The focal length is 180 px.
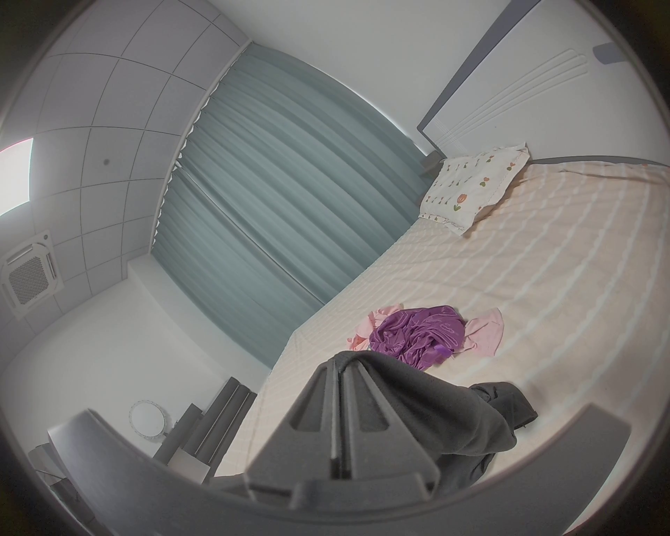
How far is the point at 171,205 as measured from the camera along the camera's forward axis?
71.92 inches

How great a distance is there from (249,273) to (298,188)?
111.0 centimetres

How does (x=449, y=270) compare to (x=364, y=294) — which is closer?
(x=449, y=270)

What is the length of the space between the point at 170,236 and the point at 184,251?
335mm

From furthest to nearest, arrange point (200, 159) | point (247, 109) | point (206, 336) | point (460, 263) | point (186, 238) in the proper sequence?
point (206, 336) → point (186, 238) → point (200, 159) → point (247, 109) → point (460, 263)

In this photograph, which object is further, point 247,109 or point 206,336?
point 206,336

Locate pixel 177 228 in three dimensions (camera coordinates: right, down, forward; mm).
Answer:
(-2134, -536, 1939)

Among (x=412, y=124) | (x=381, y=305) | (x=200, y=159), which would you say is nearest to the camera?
(x=381, y=305)

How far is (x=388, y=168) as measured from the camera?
138.4 centimetres

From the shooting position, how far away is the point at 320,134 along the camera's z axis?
53.06 inches

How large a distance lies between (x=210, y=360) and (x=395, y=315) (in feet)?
9.026

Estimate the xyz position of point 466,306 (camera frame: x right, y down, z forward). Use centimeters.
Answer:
(32.7, 9.6, 38.5)

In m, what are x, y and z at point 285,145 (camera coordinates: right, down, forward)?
(-0.447, -1.112, 1.419)

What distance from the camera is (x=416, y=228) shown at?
1081 millimetres

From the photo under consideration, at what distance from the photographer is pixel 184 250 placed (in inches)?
80.46

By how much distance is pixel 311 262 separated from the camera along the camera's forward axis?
180.4 centimetres

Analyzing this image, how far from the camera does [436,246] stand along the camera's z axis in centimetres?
71.7

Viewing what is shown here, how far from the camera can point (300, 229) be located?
1693 millimetres

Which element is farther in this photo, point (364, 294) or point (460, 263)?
point (364, 294)

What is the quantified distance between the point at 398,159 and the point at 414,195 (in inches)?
13.17

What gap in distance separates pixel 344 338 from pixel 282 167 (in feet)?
4.997

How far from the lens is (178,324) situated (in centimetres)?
199.3

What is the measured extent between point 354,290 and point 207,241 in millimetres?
1884
